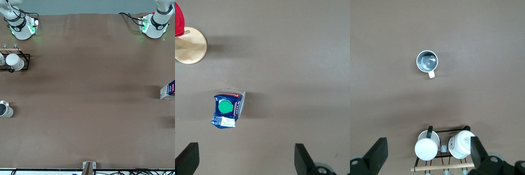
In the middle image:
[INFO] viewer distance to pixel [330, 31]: 58.9 cm.
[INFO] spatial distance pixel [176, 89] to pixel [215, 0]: 33.7 cm.
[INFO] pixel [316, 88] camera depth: 60.4 cm.
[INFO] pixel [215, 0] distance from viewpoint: 55.3 cm.
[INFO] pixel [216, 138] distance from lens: 59.9 cm.
